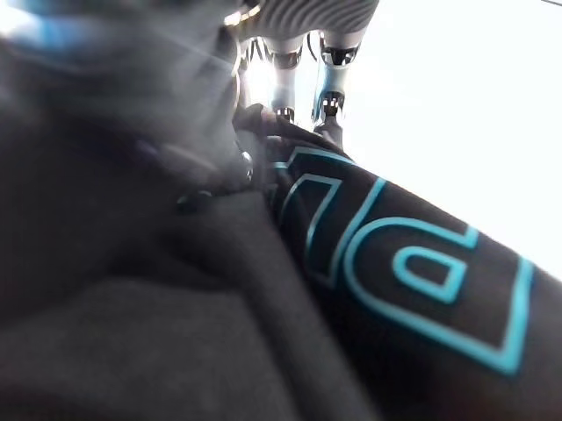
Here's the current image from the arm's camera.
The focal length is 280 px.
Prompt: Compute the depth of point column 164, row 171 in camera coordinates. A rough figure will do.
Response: ~6 cm

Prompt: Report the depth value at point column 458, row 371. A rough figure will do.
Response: ~4 cm

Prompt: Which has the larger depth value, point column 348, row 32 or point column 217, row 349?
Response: Point column 348, row 32

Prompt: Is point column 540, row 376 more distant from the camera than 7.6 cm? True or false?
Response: False

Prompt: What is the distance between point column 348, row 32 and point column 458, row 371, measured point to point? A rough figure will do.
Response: ~12 cm

